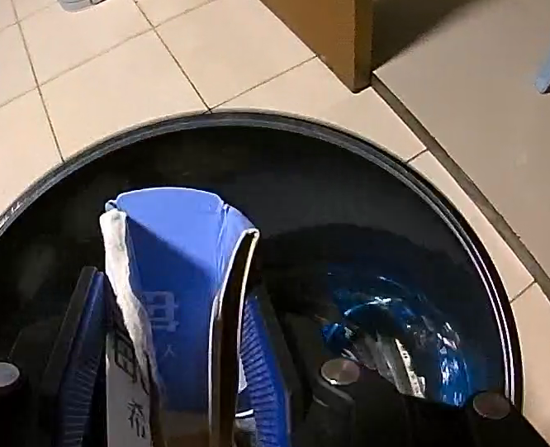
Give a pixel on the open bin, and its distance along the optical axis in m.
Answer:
(453, 223), 0.176 m

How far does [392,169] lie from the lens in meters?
0.19

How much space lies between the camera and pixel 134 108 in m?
0.95

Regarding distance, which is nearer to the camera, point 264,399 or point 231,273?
point 264,399

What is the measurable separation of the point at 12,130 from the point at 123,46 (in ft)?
1.02

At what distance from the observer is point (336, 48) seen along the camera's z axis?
2.883 ft

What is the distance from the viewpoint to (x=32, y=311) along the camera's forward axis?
217 mm

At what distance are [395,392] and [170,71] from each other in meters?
1.00

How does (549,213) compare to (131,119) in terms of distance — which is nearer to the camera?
(549,213)

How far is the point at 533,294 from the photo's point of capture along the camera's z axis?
713mm

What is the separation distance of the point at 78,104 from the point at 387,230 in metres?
0.93

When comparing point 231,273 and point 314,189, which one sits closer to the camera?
point 231,273

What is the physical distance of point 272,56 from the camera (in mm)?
985

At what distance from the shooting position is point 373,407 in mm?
75

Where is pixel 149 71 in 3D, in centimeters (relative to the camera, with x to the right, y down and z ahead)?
(-25.6, -31.5, 99.9)

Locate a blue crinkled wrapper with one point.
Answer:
(385, 325)

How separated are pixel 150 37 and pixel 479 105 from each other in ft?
2.33

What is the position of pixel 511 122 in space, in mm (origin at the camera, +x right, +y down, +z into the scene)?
(431, -161, 829)

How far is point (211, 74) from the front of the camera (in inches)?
38.50
